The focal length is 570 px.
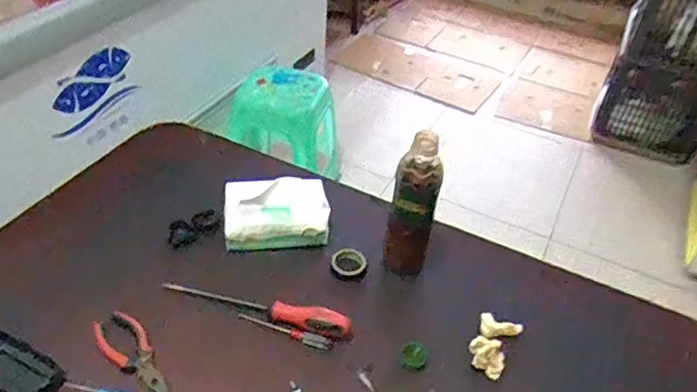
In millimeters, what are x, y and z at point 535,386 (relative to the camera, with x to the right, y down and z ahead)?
(276, 281, 845)

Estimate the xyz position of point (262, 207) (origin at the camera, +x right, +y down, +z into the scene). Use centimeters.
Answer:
(-11.6, 1.6, 77.6)

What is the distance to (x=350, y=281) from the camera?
2.598ft

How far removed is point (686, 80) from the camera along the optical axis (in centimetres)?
211.1

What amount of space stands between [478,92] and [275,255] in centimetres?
199.6

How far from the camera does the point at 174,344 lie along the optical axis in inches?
26.56

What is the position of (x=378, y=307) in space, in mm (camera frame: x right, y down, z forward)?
(43, 157, 806)

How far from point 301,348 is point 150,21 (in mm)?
1377

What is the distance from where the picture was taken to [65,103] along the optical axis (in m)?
1.333

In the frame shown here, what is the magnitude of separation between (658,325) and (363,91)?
2002 mm

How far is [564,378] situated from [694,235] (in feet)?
4.100

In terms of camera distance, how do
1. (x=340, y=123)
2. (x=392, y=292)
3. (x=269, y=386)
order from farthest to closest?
1. (x=340, y=123)
2. (x=392, y=292)
3. (x=269, y=386)

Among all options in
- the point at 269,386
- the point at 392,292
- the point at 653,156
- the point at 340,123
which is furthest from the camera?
the point at 340,123

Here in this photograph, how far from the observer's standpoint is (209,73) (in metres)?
1.798

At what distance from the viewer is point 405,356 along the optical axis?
0.684 m

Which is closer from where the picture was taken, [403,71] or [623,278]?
[623,278]

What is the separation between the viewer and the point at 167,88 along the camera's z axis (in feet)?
5.872

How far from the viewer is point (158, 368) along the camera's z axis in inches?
25.66

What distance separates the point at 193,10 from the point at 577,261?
1492 millimetres

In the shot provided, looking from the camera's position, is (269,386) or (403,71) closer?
(269,386)

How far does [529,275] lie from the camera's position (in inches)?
32.96

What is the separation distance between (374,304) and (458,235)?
0.538ft
